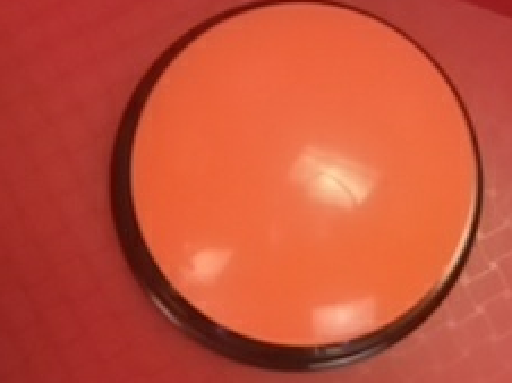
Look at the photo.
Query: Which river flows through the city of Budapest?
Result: The Danube flows through Budapest.
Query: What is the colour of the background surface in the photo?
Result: The background surface is red.
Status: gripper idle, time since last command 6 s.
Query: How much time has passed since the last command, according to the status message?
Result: The time since the last command is 6 s.
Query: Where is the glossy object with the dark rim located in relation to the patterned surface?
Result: On the patterned surface
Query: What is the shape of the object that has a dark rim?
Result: The object is round.
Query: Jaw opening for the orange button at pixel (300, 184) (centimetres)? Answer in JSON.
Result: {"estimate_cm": 7.3}
